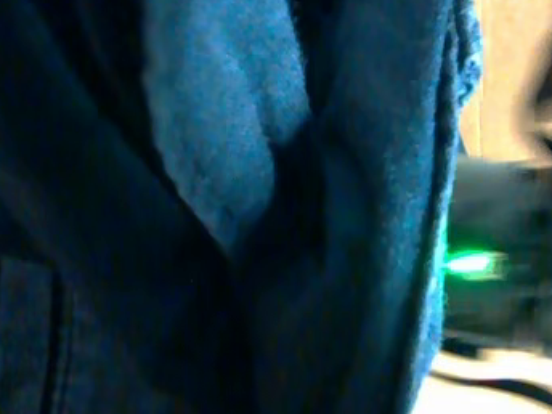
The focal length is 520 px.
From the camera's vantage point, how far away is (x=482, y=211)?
137 millimetres

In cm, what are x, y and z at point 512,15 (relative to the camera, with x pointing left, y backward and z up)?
(-32.7, -70.3, 26.5)

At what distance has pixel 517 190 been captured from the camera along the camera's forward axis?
0.442 feet

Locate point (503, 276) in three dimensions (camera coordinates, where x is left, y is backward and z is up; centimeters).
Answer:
(-5.8, -13.3, -1.8)

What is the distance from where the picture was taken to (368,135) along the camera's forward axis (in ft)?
0.279

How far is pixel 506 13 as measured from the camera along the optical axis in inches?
27.82

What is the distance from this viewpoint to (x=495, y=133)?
0.713 metres

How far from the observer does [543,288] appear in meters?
0.131

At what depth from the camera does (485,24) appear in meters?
0.720

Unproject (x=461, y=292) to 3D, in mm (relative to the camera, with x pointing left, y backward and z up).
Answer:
(-49, -137, -22)

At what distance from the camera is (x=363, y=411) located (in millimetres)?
76

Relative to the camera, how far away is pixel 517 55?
0.700m
